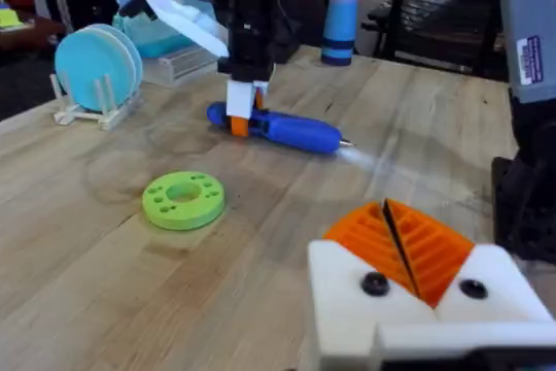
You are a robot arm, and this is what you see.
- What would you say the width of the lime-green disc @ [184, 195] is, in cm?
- 8.8 cm
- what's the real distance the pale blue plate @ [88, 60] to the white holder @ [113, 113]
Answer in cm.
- 8.6 cm
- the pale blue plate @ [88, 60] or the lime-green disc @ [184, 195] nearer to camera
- The lime-green disc
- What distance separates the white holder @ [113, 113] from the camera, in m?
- 0.577 m
